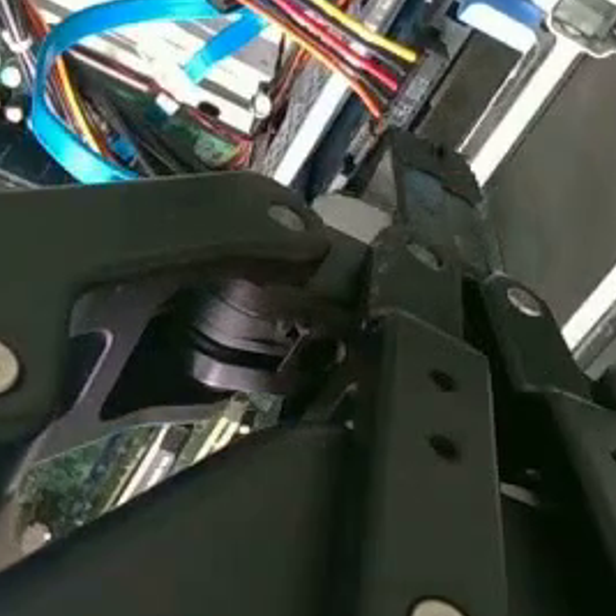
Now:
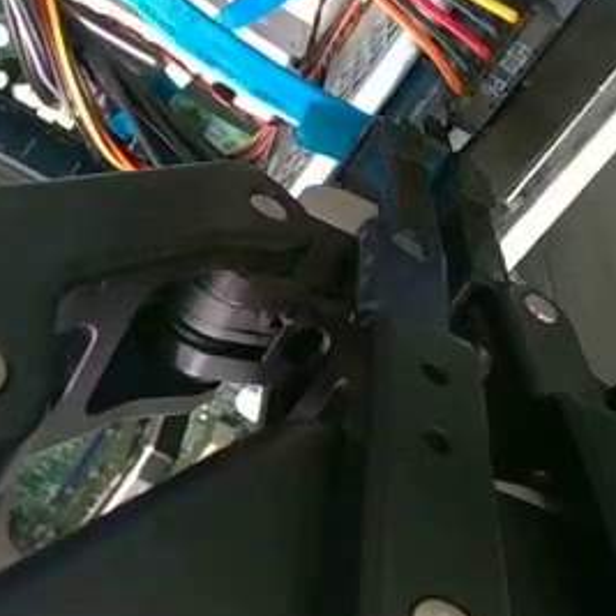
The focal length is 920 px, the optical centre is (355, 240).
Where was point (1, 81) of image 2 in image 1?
[16, 116]
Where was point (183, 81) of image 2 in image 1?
[172, 109]
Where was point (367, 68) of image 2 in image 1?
[315, 96]
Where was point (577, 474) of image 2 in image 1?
on the gripper
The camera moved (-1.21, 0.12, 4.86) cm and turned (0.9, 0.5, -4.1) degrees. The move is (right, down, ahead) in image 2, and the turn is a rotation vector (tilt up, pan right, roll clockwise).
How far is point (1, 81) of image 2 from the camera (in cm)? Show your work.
Same point in image 1: (16, 116)
Lens distortion: small
Without the rotation = (16, 116) rotated by (-0.9, -0.5, 4.1) degrees = (17, 106)
Parallax in y = 106 − 81 = 25 px
Pixels from centre = 106 − 240 = -134 px
Depth = (focal length × move down − pixels from centre × move ahead) / parallax = (920 × 0.12 − (-134) × 4.86) / 25 = (110.4 − (-651.24)) / 25 = 761.64 / 25 = 30.5 cm
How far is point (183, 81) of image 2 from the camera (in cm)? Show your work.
Same point in image 1: (172, 109)
Lens distortion: small
Without the rotation = (172, 109) rotated by (-0.9, -0.5, 4.1) degrees = (173, 110)
Parallax in y = 110 − 81 = 29 px
Pixels from centre = 110 − 240 = -130 px
Depth = (focal length × move down − pixels from centre × move ahead) / parallax = (920 × 0.12 − (-130) × 4.86) / 29 = (110.4 − (-631.8)) / 29 = 742.2 / 29 = 25.6 cm
